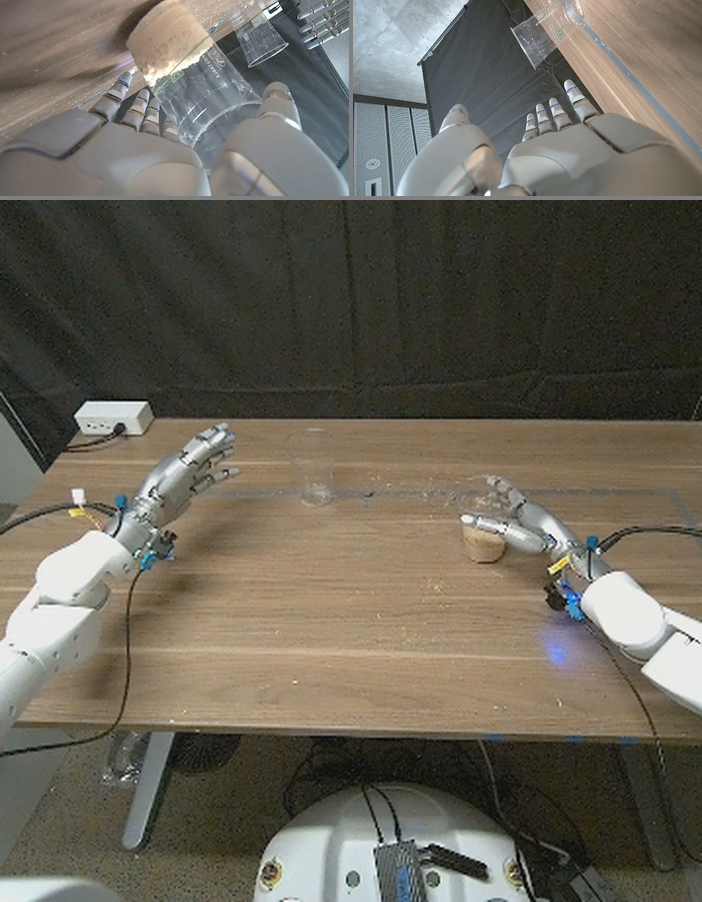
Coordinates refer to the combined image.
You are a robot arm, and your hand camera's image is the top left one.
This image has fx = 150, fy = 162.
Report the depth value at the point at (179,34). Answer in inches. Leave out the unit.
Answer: 4.1
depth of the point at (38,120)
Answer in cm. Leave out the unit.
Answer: 18.9
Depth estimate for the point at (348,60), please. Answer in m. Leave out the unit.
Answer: 1.593
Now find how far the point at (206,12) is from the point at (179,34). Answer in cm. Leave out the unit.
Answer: 15.1
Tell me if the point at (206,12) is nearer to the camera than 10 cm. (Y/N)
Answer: N
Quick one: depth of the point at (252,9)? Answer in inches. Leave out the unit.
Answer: 15.1
